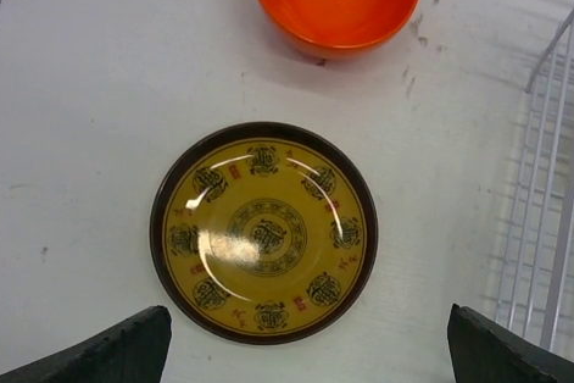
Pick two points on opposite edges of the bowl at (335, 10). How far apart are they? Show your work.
Physical span ~ 9.7 cm
Opposite edges: (266, 11), (412, 11)
Span in the image = 412 - 266 = 146 px
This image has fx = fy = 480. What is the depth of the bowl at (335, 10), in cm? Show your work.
Depth = focal length * physical span / span in the image = 480 * 9.7 / 146 = 31.9 cm
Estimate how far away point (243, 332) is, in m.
0.317
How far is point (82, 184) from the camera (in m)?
0.324
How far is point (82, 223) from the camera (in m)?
0.320
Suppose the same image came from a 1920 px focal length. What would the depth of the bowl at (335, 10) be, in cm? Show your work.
Depth = focal length * physical span / span in the image = 1920 * 9.7 / 146 = 127.6 cm
